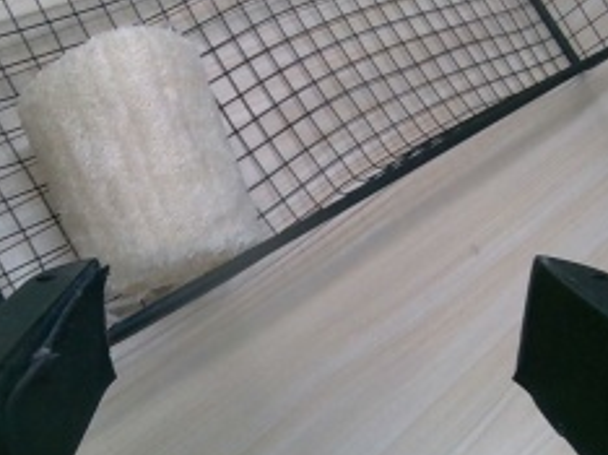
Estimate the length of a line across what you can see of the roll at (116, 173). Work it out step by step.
Physical size ≈ 6.4 cm
Endpoints: (51, 208), (222, 118)
Size in the image = √((222 − 51)² + (208 − 118)²) = 193 px
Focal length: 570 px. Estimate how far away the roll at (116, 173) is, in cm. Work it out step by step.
Distance from the camera = focal length × physical size ÷ size in the image = 570 × 6.4 ÷ 193 = 18.9 cm
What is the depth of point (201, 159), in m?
0.18
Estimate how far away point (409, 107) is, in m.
0.30
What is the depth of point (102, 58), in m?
0.17
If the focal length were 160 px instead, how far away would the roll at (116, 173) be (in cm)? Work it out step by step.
Distance from the camera = focal length × physical size ÷ size in the image = 160 × 6.4 ÷ 193 = 5.3 cm
